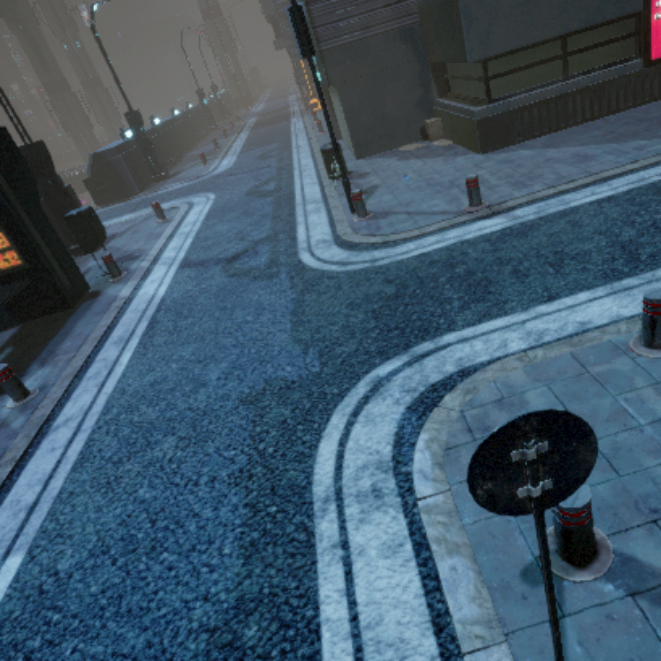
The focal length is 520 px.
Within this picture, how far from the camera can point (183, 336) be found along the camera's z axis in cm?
841

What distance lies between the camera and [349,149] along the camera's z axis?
18.5 metres

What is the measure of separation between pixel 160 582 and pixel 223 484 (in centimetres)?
103

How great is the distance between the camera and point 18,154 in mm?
11411

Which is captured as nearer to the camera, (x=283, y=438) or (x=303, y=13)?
(x=283, y=438)

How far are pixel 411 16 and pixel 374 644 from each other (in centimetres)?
1609

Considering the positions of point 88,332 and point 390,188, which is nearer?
point 88,332

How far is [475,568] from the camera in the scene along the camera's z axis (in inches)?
130

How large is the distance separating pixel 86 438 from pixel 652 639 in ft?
20.2

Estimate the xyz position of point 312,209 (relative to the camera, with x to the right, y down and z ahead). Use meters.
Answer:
(-0.36, -2.93, 13.02)

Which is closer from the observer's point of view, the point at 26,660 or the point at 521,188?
the point at 26,660

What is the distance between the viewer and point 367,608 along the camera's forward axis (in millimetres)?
3342

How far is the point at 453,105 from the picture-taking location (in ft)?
46.2

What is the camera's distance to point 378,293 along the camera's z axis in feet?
25.0

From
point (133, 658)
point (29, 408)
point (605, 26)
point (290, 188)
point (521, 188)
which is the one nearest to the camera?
point (133, 658)

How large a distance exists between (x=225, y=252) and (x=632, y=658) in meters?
10.7

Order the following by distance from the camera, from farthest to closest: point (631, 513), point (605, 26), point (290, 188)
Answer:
1. point (290, 188)
2. point (605, 26)
3. point (631, 513)

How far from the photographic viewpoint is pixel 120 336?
9.25 m

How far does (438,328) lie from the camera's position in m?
6.21

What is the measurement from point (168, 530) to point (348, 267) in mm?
5399

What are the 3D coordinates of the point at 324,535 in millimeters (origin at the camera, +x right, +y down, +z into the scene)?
(-37, 1626, 4009)

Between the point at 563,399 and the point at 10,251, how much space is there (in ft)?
35.2

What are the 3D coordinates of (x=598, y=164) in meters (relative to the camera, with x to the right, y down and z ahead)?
(5.14, -3.16, 9.56)
